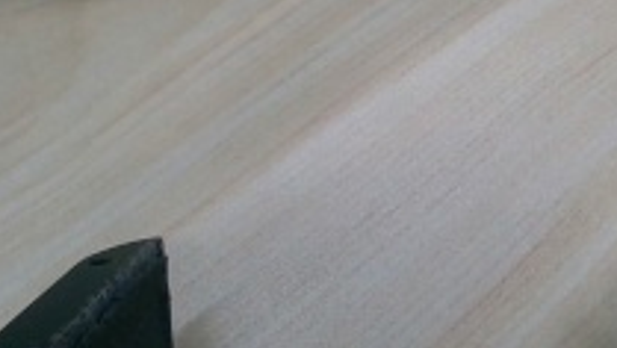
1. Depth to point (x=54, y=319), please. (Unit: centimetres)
roughly 7.0 centimetres
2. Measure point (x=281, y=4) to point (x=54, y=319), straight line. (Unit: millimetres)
roughly 98 millimetres
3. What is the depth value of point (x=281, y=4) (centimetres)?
roughly 14.9 centimetres
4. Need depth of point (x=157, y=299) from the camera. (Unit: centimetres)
roughly 8.6 centimetres
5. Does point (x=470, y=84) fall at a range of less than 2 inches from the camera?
nope
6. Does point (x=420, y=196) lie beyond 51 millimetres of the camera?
yep
